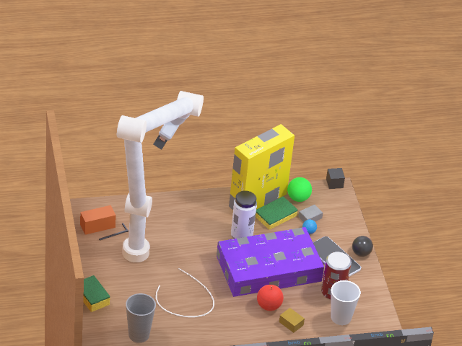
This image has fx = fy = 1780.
(1) What's the distance to the ball at column 362, row 246 from the camera position?
Solution: about 15.6 ft
(2) Depth to the surface at column 221, row 31, please.
Solution: about 22.0 ft
(3) Compute the depth of the block at column 97, row 220 in camera coordinates.
Solution: about 15.7 ft
